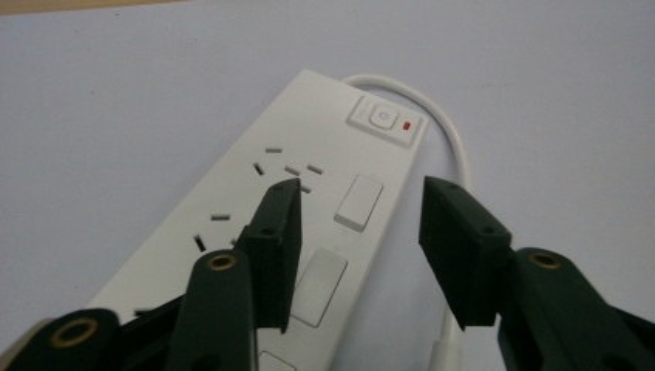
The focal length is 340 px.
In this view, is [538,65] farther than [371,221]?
Yes

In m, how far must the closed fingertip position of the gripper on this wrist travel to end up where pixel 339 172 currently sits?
0.054

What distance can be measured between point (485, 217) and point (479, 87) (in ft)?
0.709

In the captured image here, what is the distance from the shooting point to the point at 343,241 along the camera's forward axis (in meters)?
0.142

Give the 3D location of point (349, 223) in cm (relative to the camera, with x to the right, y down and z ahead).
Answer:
(1.0, 1.7, 14.6)

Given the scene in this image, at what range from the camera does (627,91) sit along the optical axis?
0.911ft

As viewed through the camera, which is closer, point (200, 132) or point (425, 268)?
point (425, 268)

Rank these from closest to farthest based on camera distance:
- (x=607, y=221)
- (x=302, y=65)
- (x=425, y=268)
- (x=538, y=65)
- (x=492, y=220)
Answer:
(x=492, y=220) → (x=425, y=268) → (x=607, y=221) → (x=302, y=65) → (x=538, y=65)

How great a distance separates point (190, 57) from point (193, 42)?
20 mm

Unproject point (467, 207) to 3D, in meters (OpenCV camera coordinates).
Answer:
(0.035, 0.006, 0.082)

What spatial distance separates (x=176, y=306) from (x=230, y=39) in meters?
0.242

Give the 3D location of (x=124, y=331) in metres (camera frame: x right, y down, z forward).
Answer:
(-0.037, 0.027, 0.061)

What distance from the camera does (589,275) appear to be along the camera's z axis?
0.562ft

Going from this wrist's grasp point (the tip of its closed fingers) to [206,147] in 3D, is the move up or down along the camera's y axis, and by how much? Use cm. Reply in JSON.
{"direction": "up", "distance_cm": 2.8}

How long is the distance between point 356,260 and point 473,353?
66 mm

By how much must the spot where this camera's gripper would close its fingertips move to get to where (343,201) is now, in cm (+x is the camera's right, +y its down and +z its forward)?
(-0.3, 0.1, 4.0)

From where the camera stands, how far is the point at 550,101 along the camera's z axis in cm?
25.8

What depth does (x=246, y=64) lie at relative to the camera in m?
0.245

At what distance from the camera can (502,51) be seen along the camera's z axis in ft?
0.967

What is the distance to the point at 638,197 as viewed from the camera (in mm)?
208

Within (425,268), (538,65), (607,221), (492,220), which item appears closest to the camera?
(492,220)

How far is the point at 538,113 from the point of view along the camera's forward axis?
24.7 centimetres

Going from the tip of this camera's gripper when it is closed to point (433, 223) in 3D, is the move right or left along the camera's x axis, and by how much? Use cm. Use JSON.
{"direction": "right", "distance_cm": 1.9}

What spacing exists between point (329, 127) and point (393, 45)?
143 millimetres

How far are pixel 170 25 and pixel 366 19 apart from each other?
16.7 cm

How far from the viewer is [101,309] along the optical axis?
60mm
